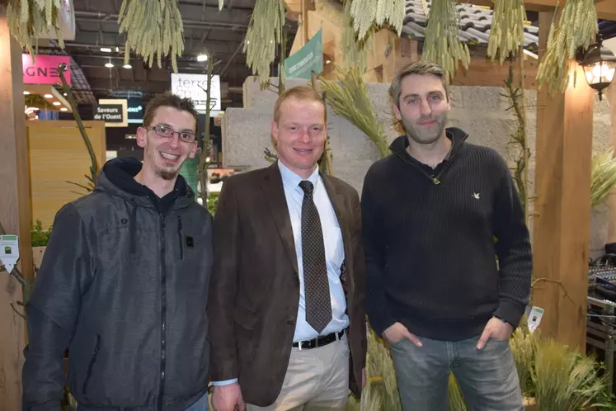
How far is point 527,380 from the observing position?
295 cm

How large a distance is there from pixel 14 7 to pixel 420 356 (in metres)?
1.68

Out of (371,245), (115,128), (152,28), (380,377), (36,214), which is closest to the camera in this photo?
(152,28)

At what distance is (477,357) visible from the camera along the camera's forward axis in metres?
1.69

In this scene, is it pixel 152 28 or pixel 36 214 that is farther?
pixel 36 214

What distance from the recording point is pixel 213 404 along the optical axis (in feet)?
5.05

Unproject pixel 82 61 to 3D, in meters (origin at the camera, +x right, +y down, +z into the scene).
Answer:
(-6.97, -4.44, 14.44)

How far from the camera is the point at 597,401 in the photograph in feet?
9.68

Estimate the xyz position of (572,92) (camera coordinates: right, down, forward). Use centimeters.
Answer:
(178, -76, 314)

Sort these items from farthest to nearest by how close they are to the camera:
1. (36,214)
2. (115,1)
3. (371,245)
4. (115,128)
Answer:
(115,128) → (115,1) → (36,214) → (371,245)

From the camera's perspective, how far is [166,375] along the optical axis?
1450 millimetres

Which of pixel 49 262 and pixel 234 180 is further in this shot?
pixel 234 180

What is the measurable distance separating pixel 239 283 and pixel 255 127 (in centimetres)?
151

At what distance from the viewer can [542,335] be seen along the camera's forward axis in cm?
333

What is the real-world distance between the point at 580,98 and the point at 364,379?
8.34 ft

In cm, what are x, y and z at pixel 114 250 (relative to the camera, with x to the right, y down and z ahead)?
(-59, 14, 141)

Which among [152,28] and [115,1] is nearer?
[152,28]

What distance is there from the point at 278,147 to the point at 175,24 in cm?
60

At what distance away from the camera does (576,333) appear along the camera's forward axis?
324 centimetres

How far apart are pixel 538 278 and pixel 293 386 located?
237cm

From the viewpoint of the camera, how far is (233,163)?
9.46 feet

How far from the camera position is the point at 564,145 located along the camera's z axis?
125 inches

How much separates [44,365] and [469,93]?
9.85 ft
